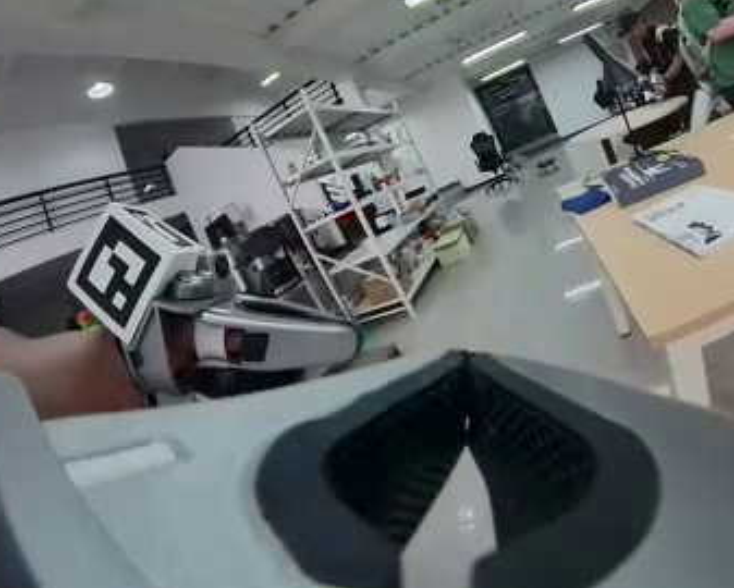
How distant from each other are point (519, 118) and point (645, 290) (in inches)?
240.93

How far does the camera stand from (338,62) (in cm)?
355.7

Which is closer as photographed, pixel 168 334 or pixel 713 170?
pixel 168 334

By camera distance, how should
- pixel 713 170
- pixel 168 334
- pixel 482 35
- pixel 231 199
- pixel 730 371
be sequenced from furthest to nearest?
1. pixel 231 199
2. pixel 482 35
3. pixel 730 371
4. pixel 713 170
5. pixel 168 334

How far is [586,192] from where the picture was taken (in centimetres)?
82.0

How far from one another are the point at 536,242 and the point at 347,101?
3004mm

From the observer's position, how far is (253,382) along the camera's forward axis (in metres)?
0.23

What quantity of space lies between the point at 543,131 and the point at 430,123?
7.208 ft

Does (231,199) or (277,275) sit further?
(231,199)

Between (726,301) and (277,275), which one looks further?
(277,275)

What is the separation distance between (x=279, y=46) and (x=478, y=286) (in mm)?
2801

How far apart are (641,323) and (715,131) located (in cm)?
99.6

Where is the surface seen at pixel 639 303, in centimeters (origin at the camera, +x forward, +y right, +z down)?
(37.2, 36.9, 3.8)

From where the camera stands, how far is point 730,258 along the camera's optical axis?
291 mm

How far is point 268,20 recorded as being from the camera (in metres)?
2.34

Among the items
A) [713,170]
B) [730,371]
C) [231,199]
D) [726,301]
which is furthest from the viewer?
[231,199]

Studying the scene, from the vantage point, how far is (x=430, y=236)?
366.5cm

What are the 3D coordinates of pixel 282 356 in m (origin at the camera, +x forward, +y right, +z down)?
(0.216, -0.052, 0.038)

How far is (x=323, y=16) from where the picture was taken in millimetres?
2274

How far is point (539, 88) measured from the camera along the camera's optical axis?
466.8 centimetres

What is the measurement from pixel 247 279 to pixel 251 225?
1.82m

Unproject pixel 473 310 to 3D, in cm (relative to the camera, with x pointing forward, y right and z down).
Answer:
(225.9, 72.1, 13.5)

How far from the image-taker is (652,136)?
6.539 ft
